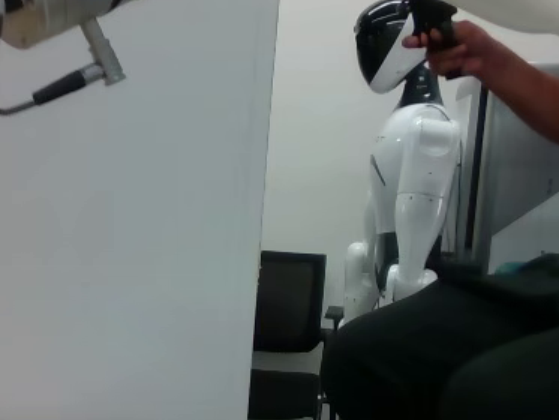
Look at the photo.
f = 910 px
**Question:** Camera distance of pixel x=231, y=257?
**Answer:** 804 millimetres.

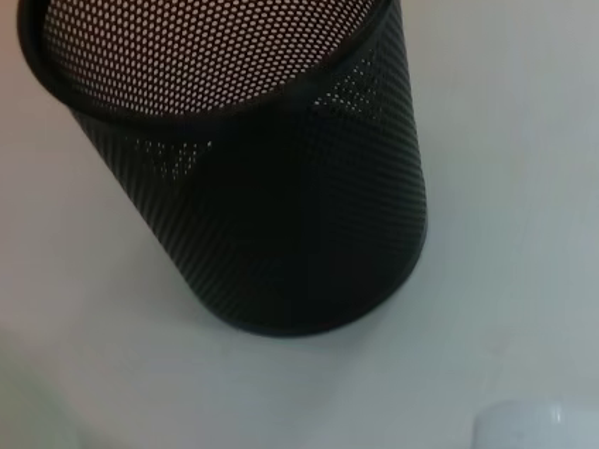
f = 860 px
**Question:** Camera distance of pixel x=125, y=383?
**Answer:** 252 millimetres.

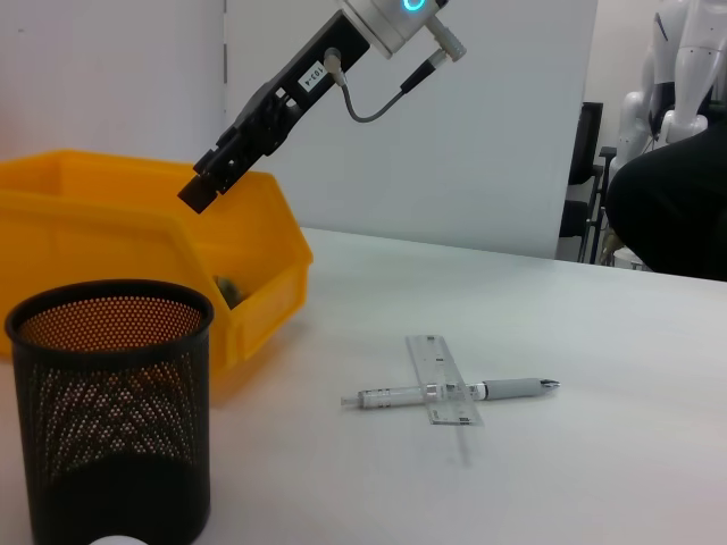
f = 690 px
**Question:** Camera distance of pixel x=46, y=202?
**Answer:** 408 millimetres.

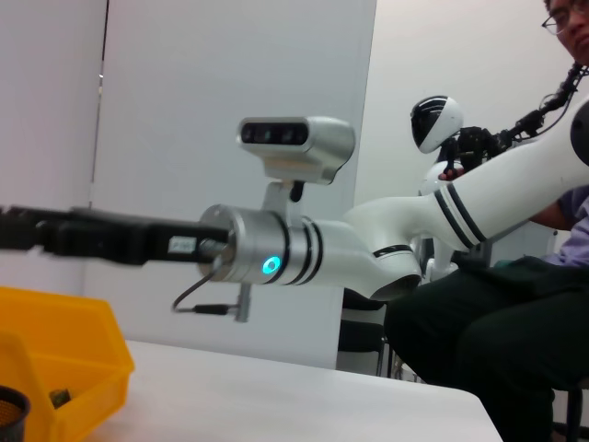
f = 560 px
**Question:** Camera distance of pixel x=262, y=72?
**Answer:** 828 millimetres.

